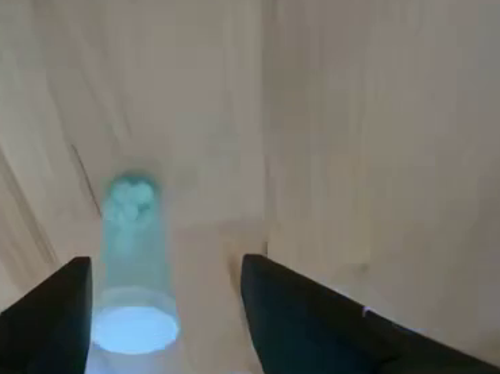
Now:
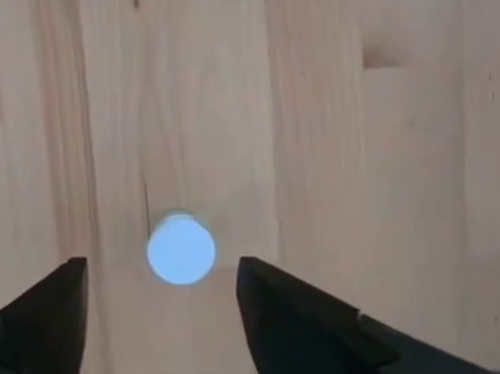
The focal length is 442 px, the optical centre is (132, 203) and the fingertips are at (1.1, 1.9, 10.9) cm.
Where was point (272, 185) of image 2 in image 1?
[256, 132]
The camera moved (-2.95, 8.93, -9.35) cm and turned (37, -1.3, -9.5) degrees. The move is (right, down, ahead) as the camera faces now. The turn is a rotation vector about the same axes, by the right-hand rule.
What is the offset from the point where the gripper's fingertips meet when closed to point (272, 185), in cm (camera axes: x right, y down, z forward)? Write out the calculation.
In image 1: (256, 132)
Lens distortion: small
With the camera's turn undone = (256, 132) rotated by (-37, 1.3, 9.5) degrees = (270, 464)
Parallax in y = 464 - 185 = 279 px
Pixels from centre = 464 - 203 = 261 px
Depth = (focal length * move down - pixels from centre * move ahead) / parallax = (442 * 8.93 - 261 * (-9.35)) / 279 = (3947.06 - (-2440.35)) / 279 = 6387.41 / 279 = 22.9 cm
Right of the camera = (x - centre x) * depth / focal length = (272 - 132) * 22.9 / 442 = 7.3 cm
Down from the camera = (y - centre y) * depth / focal length = (185 - 203) * 22.9 / 442 = -0.9 cm
Offset = (right, down, depth) - fingertips = (7.3, -0.9, 22.9) - (1.1, 1.9, 10.9) = (6.2, -2.8, 12.0) cm
Between the fingers? no
